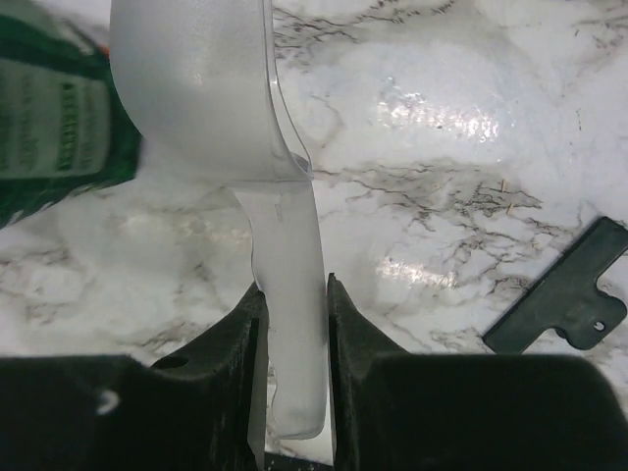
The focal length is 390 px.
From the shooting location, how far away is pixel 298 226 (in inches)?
5.66

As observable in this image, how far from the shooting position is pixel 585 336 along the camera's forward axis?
0.22 metres

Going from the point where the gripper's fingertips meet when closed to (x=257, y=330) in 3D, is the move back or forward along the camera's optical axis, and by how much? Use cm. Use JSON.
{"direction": "back", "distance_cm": 4.5}

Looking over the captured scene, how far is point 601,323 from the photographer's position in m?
0.22

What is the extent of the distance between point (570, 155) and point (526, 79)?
0.162ft

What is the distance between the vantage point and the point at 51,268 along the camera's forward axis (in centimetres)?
24.4

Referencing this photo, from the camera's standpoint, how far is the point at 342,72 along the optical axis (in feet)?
0.68

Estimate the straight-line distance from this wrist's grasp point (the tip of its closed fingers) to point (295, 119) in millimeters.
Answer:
109

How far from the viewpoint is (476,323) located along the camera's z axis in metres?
0.24

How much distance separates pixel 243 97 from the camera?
118 mm

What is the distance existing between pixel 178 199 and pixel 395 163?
0.425 feet

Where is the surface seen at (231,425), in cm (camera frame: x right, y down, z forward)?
(-1.7, 3.6, 7.4)

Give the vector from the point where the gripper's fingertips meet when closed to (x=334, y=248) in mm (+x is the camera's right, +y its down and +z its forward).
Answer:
(17, -13, 83)

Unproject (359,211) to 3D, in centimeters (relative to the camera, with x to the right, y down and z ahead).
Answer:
(2.5, -1.5, 22.6)

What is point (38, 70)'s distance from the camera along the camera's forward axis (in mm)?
151

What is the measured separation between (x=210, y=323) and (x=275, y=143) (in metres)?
0.16

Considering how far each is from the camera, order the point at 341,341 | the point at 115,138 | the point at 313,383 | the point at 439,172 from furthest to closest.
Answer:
the point at 439,172 → the point at 115,138 → the point at 313,383 → the point at 341,341

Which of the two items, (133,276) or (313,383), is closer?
(313,383)

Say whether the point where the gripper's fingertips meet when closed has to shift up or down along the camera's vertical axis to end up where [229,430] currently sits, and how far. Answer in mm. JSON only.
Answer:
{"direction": "down", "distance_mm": 17}

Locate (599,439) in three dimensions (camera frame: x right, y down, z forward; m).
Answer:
(0.022, 0.016, 0.030)

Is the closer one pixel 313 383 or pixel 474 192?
pixel 313 383

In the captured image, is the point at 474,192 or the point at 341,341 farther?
the point at 474,192

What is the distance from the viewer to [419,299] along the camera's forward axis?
9.37 inches

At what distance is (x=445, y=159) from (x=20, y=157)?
0.20 metres

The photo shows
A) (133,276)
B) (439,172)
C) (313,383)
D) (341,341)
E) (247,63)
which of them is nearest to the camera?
(341,341)

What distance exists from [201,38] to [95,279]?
0.630ft

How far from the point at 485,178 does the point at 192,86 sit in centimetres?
16.9
